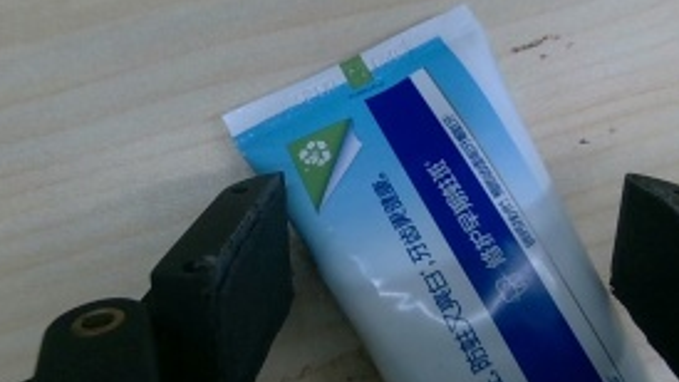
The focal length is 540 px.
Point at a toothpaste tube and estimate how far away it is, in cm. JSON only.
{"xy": [434, 222], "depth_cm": 10.0}
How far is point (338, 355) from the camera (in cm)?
11.0
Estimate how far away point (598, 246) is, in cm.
11.8
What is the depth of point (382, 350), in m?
0.098
